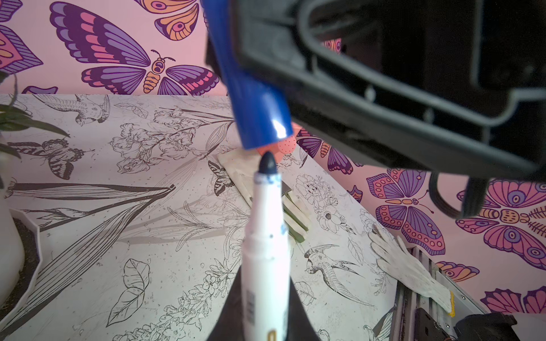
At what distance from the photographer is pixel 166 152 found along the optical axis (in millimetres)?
397

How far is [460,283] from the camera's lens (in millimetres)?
530

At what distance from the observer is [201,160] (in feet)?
1.39

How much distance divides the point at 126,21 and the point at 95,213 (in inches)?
14.10

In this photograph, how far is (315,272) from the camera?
361 mm

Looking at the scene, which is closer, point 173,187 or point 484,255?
point 173,187

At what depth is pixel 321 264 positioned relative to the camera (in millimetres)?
378

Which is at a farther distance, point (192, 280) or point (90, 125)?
point (90, 125)

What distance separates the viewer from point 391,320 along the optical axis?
1.200 feet

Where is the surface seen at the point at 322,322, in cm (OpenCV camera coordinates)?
(9.7, 23.3, 30.5)

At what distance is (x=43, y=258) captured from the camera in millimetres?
215

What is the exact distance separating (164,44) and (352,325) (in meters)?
0.67

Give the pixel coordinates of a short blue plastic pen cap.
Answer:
[253,97]

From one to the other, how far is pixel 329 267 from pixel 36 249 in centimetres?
42.9

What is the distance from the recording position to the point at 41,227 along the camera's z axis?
0.23 metres

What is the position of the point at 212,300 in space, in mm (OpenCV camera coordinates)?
(-68, 169, 259)

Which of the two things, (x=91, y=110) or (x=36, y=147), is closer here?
(x=36, y=147)

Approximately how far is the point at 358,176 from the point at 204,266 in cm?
53.9

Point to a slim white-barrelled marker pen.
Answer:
(266, 250)
